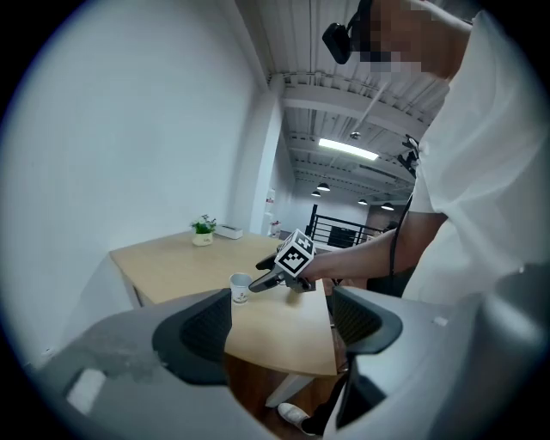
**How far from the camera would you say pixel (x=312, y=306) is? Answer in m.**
0.42 m.

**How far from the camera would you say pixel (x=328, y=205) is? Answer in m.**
4.37 m.

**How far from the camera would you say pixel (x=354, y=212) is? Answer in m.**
4.21 m.

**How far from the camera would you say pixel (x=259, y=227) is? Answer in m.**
1.77 m.

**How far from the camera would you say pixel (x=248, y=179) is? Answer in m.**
1.39 m.

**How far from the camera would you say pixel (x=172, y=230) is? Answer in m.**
0.74 m.

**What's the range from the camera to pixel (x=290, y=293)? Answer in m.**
0.47 m.

